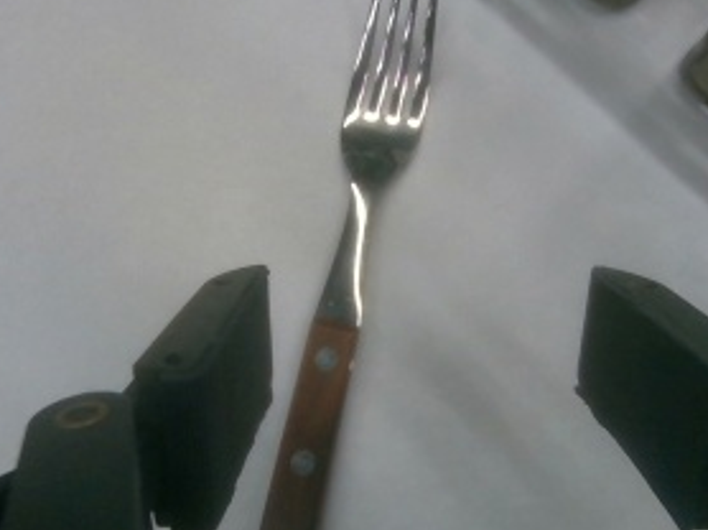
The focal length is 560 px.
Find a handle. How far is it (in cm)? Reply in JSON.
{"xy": [306, 444], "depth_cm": 14.9}
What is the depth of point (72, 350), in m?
0.159
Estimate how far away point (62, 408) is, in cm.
6.6
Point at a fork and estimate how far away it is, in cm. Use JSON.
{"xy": [390, 90], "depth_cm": 17.5}
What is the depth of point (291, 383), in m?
0.157
